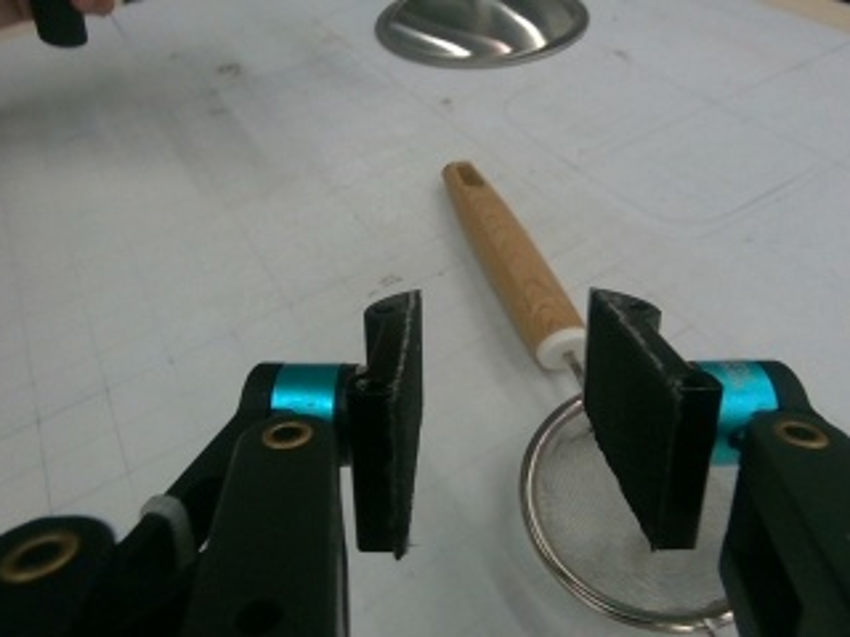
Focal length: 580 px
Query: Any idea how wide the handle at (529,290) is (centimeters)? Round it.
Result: 2 cm.
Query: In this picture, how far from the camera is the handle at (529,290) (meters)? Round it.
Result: 0.20 m.
